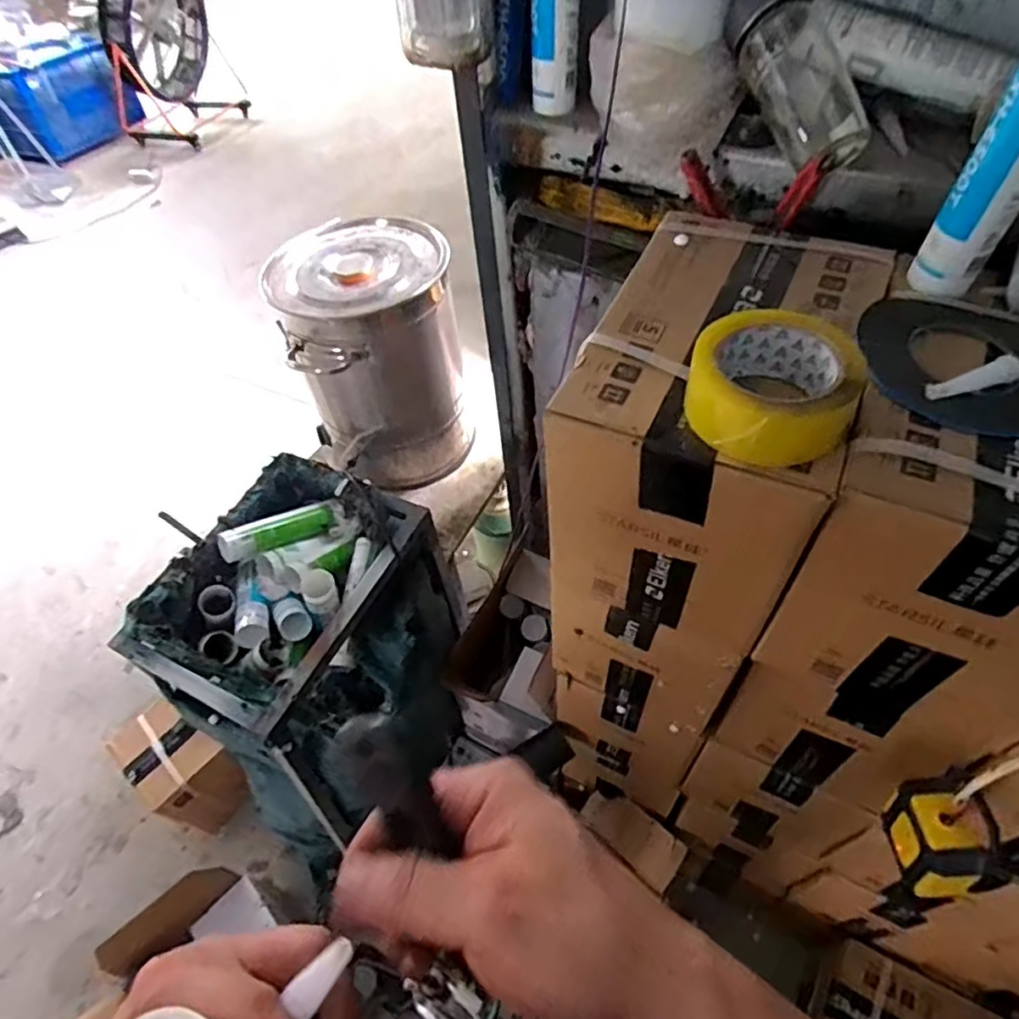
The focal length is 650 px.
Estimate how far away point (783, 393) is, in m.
0.416
